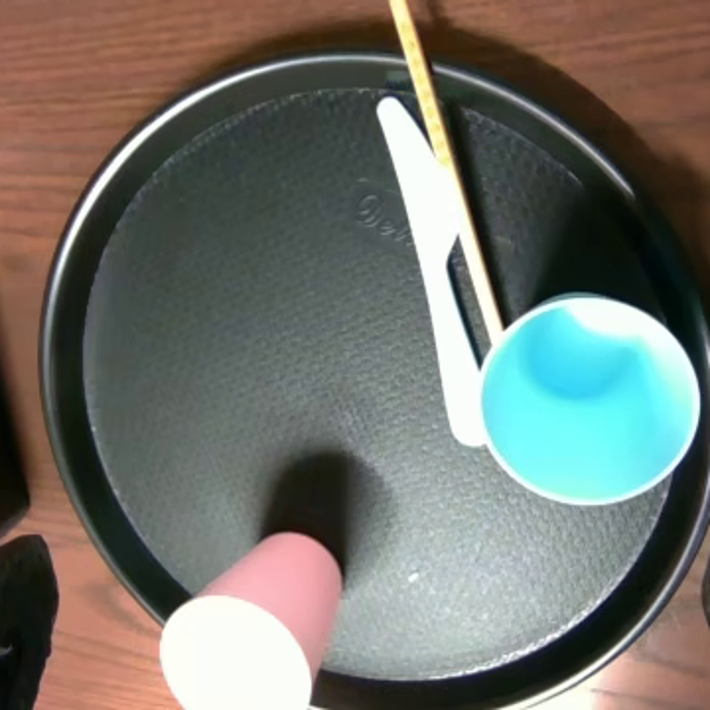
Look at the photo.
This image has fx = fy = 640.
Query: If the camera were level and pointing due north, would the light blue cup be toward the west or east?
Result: east
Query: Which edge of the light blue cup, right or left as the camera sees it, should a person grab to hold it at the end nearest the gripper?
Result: left
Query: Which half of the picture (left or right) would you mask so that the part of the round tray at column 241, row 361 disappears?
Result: left
